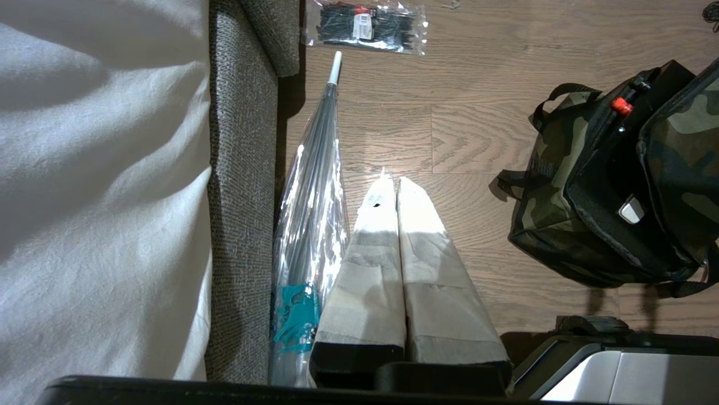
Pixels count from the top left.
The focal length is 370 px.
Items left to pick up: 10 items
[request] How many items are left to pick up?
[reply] There are 10 items left to pick up.
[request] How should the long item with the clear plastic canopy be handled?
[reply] It should be grasped gently around its closed body so that the thin plastic is not torn.
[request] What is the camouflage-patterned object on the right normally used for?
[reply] It is a bag normally used for carrying personal belongings.
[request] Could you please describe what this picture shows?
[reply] The picture shows a wooden floor with a closed clear umbrella, a camouflage bag and a plastic packet of black items, beside a grey upholstered piece of furniture and white fabric, with the gripper's pale fingers in the foreground.
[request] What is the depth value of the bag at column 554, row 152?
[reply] 558 millimetres
